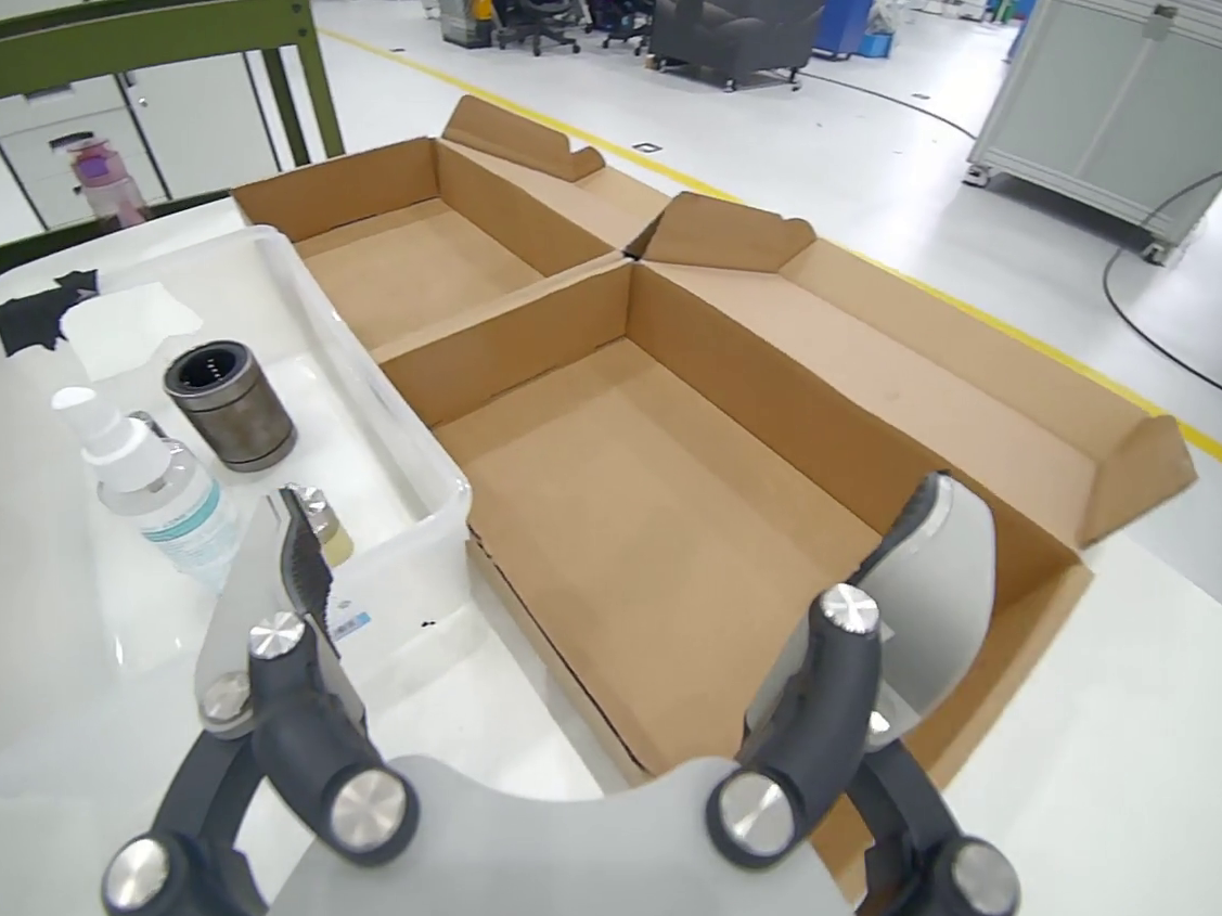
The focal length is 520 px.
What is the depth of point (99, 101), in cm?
142.7
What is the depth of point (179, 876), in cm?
6.1
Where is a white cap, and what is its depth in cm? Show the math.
Position in the image: (124, 451)
Edge pixels: (87, 460), (124, 417)
Size in the image = √((124 − 87)² + (460 − 417)²) = 57 px
Actual size ≈ 2.3 cm
Distance from the camera = focal length × actual size ÷ size in the image = 520 × 2.3 ÷ 57 = 21.0 cm
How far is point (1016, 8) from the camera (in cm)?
530.5
